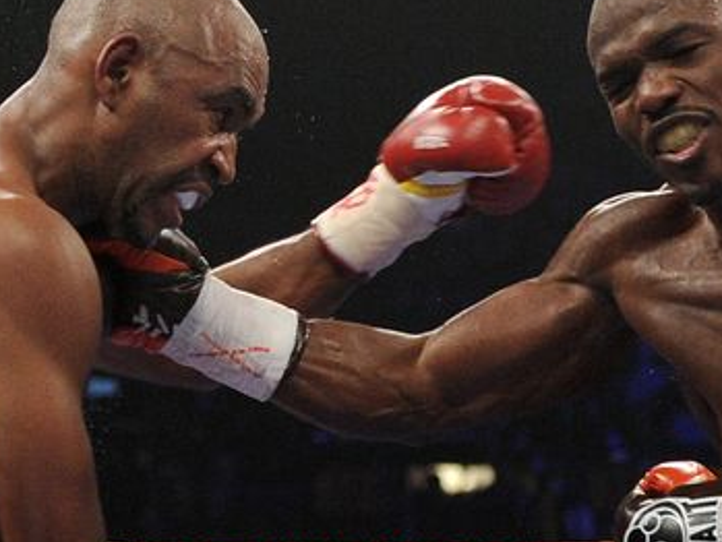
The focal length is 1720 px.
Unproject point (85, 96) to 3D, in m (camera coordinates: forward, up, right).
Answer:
(1.80, 0.18, -0.29)

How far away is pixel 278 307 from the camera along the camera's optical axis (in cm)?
240

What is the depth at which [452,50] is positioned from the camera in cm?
748

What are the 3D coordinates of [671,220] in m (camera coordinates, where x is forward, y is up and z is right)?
(2.28, 0.07, 0.41)

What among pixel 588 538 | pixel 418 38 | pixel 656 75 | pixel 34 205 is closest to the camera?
pixel 34 205

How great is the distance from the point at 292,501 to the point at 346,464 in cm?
26

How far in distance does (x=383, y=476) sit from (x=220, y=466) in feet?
2.10

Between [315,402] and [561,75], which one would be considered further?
[561,75]

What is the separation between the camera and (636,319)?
2250 millimetres

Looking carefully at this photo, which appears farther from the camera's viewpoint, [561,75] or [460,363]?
[561,75]

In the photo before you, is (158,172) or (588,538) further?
(588,538)

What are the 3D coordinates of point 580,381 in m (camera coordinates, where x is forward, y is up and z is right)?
(2.37, -0.15, 0.30)

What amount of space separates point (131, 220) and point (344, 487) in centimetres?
490

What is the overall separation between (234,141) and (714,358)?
0.68 meters

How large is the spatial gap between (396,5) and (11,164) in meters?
5.99

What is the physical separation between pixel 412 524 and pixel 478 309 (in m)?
4.24

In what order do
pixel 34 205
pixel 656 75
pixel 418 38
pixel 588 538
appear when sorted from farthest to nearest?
1. pixel 418 38
2. pixel 588 538
3. pixel 656 75
4. pixel 34 205

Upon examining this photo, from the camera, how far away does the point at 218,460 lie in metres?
6.63

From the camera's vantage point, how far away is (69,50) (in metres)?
1.84

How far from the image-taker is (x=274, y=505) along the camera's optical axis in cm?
664

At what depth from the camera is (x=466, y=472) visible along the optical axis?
6748mm

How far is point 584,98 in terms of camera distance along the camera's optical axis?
24.5 feet

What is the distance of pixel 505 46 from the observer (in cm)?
746
